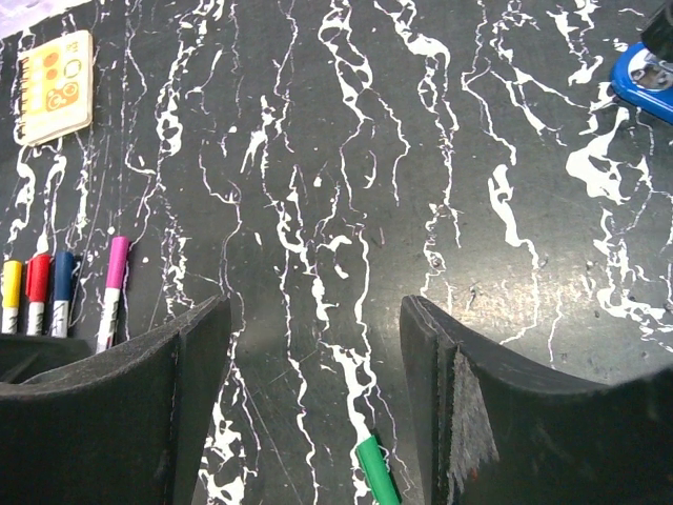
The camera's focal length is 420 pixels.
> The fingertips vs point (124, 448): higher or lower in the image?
higher
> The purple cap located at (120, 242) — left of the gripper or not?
yes
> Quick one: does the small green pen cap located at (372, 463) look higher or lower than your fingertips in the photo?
lower
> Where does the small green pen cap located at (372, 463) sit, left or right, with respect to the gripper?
right
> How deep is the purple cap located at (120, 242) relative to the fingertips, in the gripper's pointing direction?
14.1 centimeters
